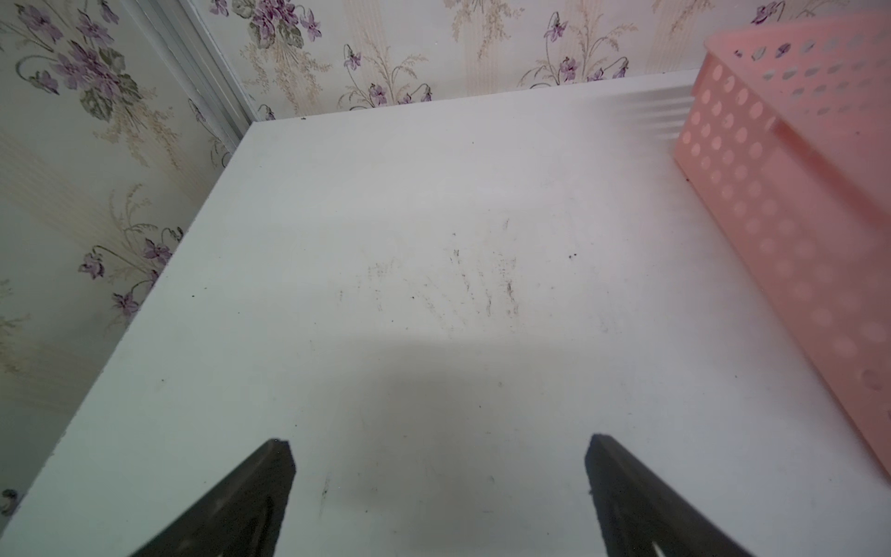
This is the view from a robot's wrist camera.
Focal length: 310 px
### left or right of the gripper, the pink basket at (784, 147)? Answer in JSON.
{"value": "right"}

### Quick one: depth of the pink basket at (784, 147) in centimetres? Answer in JSON.
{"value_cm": 16.7}

### For the gripper to line up with the pink basket at (784, 147), what vertical move in the tool frame is needed in centimetres? Answer in JSON. Use signs: + is down.
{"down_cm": -6.9}

